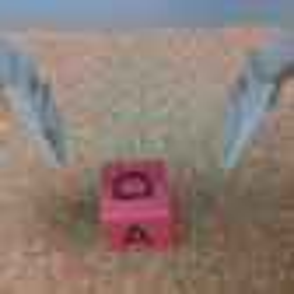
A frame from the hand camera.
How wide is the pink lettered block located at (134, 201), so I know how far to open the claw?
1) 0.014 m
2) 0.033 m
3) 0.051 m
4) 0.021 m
2
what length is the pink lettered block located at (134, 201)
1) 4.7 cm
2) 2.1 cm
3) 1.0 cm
1
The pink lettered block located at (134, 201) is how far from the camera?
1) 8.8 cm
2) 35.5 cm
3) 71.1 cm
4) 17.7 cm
4
